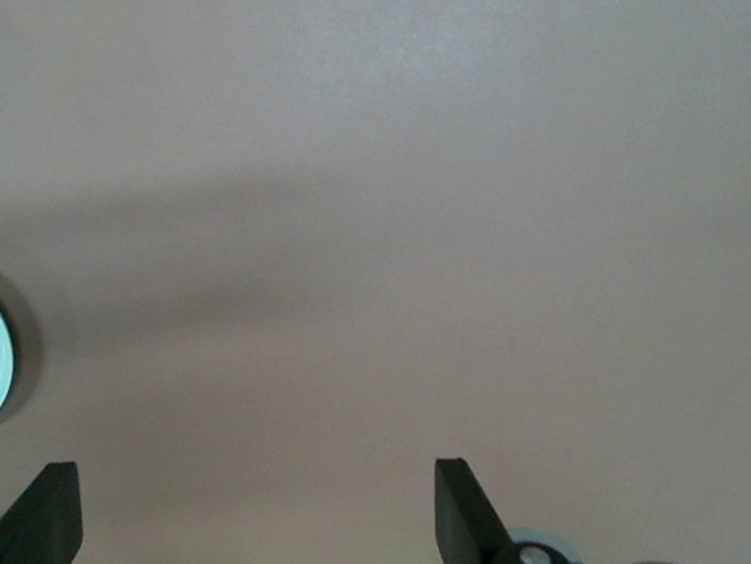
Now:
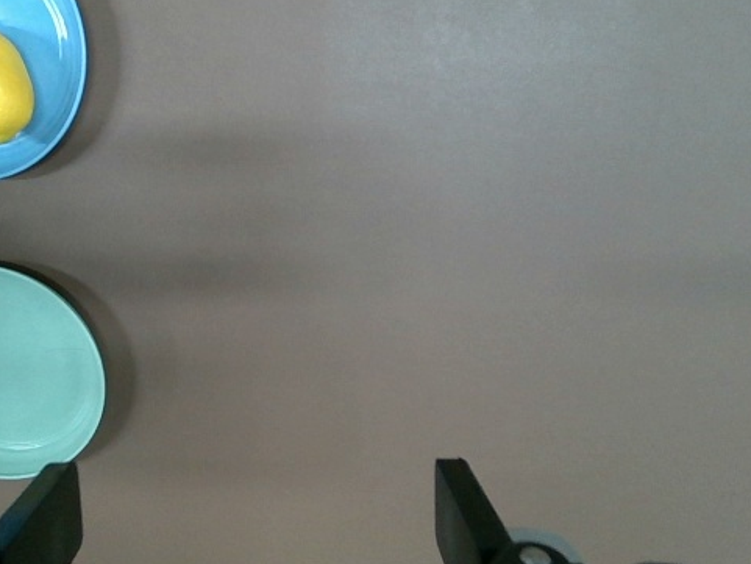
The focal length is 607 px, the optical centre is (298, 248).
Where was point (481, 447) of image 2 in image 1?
[343, 353]
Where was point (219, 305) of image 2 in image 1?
[98, 261]
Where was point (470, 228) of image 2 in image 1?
[295, 164]
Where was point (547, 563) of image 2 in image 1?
on the gripper
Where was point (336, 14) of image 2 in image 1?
[151, 0]
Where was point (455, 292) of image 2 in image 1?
[293, 221]
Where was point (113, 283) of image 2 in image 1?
[5, 256]
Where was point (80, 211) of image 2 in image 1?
out of view
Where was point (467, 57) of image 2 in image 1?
[264, 20]
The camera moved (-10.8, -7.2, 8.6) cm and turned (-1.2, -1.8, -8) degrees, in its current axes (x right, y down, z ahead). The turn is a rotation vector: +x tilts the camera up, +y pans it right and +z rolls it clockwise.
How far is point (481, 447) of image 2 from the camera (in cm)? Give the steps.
Same point in image 1: (343, 353)
Lens distortion: small
Without the rotation = (343, 353) rotated by (1.2, 1.8, 8) degrees = (348, 347)
Parallax in x = 348 - 481 = -133 px
Pixels from centre = 348 - 298 = 50 px
Depth = (focal length * move right - pixels from centre * move ahead) / parallax = (607 * (-10.8) - 50 * 8.6) / (-133) = (-6555.6 - 430) / (-133) = -6985.6 / (-133) = 52.5 cm
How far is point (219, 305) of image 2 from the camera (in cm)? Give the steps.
Same point in image 1: (98, 261)
Lens distortion: small
Without the rotation = (98, 261) rotated by (1.2, 1.8, 8) degrees = (120, 222)
Parallax in x = 120 - 219 = -99 px
Pixels from centre = 120 - 298 = -178 px
Depth = (focal length * move right - pixels from centre * move ahead) / parallax = (607 * (-10.8) - (-178) * 8.6) / (-99) = (-6555.6 - (-1530.8)) / (-99) = -5024.8 / (-99) = 50.8 cm
